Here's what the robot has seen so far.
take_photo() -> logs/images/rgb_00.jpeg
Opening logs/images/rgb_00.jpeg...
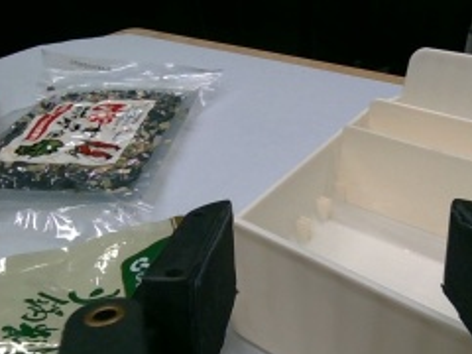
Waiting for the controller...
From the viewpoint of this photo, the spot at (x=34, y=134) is 41 centimeters away.
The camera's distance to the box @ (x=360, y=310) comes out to 14 centimeters.
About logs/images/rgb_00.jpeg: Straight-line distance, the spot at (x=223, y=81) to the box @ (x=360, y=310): 41 centimeters.
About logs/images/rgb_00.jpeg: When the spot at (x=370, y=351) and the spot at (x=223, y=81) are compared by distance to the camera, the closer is the spot at (x=370, y=351).
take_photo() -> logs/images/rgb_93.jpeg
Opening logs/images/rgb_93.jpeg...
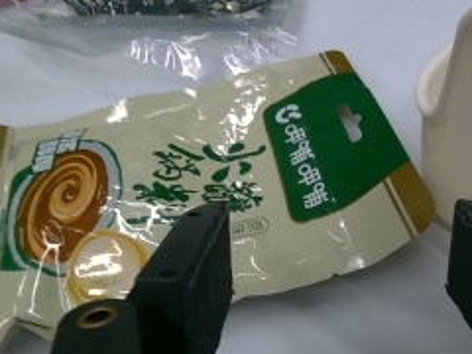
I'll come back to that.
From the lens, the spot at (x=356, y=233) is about 14 centimeters away.
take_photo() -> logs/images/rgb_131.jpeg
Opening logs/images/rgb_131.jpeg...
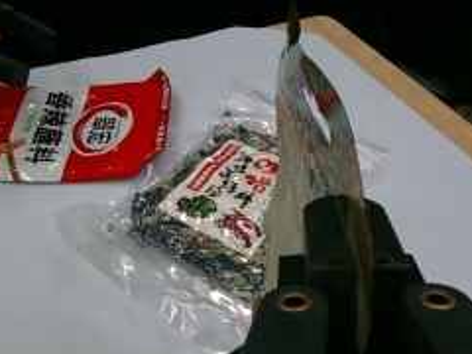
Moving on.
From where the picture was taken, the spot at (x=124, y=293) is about 36 centimeters away.
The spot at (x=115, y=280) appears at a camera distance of 37 centimeters.
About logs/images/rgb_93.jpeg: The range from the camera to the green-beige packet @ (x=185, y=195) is 18 centimeters.
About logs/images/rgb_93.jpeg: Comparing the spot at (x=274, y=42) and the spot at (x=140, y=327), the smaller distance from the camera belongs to the spot at (x=140, y=327).
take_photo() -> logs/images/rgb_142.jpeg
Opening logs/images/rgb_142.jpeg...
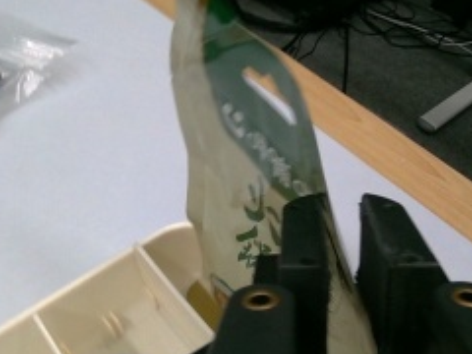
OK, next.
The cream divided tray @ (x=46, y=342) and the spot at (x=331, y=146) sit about 23 centimeters from each other.
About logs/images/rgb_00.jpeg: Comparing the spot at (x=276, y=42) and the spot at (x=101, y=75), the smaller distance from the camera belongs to the spot at (x=101, y=75).
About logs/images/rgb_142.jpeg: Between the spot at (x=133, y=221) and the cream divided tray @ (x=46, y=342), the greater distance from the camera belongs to the spot at (x=133, y=221).
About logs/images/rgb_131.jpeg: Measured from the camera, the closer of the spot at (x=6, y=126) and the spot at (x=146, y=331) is the spot at (x=146, y=331).
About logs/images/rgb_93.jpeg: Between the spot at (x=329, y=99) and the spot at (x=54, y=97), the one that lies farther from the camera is the spot at (x=54, y=97).
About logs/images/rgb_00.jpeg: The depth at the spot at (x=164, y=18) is 169 centimeters.
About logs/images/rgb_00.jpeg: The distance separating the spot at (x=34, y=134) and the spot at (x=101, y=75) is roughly 13 centimeters.
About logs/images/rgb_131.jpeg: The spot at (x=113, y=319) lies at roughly 34 centimeters from the camera.
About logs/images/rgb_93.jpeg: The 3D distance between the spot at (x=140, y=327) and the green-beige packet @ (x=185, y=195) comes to 11 centimeters.
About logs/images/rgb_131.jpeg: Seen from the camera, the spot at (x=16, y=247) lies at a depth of 40 centimeters.
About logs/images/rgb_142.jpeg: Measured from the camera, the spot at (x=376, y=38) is 170 centimeters away.
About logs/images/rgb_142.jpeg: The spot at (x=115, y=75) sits 38 centimeters from the camera.
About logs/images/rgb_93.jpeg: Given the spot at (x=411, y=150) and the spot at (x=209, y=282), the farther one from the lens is the spot at (x=411, y=150).
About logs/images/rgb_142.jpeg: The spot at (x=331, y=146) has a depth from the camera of 34 centimeters.
